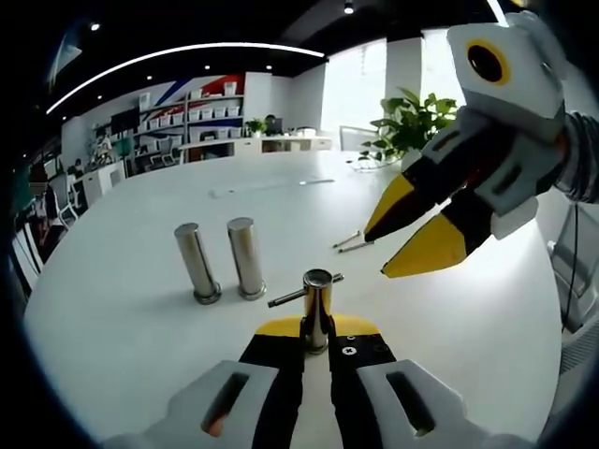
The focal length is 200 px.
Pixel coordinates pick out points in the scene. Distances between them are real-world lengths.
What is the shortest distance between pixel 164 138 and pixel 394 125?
5.06 m

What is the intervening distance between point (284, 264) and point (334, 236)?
82 mm

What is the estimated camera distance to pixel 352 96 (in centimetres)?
303.1

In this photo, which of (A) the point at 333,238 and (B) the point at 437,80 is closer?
(A) the point at 333,238

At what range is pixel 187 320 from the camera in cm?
12.2

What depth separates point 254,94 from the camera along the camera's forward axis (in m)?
4.16

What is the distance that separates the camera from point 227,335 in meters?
0.12

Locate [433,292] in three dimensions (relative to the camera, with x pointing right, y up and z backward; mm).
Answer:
(121, -63, -163)

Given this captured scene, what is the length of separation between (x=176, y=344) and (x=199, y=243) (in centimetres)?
8.0

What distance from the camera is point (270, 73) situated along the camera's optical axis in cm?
410.2

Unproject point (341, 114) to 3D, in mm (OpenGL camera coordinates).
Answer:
(566, 2237, -3398)

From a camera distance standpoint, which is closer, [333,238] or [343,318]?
[343,318]

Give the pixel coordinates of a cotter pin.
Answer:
(301, 293)

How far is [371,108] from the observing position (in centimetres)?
275.9

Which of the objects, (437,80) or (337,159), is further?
(437,80)

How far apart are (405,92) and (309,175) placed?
1.773 ft

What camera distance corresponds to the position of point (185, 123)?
347.9cm

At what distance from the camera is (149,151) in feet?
10.79
